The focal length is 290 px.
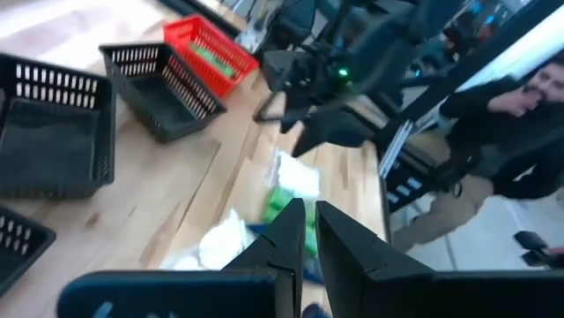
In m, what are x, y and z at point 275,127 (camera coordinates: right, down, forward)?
(-0.018, -0.068, 0.572)

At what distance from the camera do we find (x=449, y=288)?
0.114ft

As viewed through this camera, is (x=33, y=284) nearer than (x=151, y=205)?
Yes

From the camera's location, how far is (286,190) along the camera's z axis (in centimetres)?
46.8

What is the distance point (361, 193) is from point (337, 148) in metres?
0.115

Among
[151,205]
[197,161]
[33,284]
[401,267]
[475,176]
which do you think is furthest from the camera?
[475,176]

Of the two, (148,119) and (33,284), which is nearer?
(33,284)

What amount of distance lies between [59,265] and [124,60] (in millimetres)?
286

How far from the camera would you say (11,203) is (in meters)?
0.271

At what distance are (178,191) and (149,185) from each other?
36 mm

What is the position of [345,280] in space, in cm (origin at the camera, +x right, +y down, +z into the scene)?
(1.5, 2.9, 7.0)

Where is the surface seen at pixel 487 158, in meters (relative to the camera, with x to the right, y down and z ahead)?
(0.532, -0.008, 0.740)

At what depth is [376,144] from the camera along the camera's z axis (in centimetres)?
77.0

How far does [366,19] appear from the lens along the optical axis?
0.279 meters

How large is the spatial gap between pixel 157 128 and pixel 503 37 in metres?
0.618

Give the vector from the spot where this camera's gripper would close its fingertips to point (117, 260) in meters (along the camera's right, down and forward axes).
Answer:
(-0.183, 0.083, 0.184)

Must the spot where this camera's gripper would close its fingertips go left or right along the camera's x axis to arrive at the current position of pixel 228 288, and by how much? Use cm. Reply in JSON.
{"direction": "left", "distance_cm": 1.7}

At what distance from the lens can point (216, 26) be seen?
2.210 ft

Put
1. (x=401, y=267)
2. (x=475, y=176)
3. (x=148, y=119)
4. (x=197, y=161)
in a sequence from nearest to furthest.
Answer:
(x=401, y=267) < (x=148, y=119) < (x=197, y=161) < (x=475, y=176)

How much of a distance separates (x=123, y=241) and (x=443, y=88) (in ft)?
2.182

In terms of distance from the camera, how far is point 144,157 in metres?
0.377

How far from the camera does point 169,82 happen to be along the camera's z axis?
1.542 feet

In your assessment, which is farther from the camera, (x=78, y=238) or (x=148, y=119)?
(x=148, y=119)

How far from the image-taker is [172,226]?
34.5 cm

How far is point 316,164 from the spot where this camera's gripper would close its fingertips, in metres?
0.471

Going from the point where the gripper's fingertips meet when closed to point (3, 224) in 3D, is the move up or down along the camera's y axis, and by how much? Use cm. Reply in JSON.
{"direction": "down", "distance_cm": 3.2}

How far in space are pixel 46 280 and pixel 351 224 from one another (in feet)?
0.998
